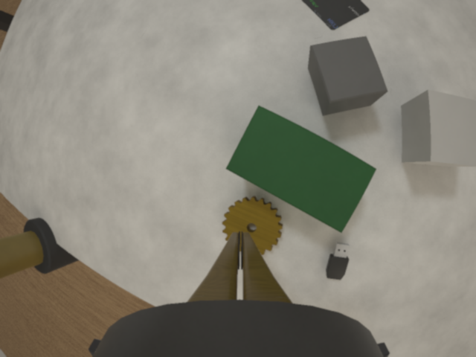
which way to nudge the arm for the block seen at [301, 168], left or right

right

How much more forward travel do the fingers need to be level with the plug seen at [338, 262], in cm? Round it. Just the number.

3

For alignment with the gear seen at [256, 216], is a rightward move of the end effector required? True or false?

true

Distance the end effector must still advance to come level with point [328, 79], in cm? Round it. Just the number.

3

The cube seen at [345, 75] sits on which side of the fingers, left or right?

right

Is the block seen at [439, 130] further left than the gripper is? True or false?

false

